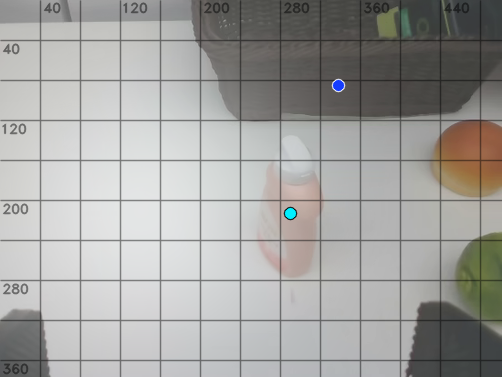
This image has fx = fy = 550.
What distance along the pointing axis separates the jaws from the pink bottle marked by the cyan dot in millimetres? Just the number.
230

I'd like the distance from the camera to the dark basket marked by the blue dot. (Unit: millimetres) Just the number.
503

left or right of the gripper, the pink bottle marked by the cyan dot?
right

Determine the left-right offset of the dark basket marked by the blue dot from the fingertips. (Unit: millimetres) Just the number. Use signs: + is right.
110

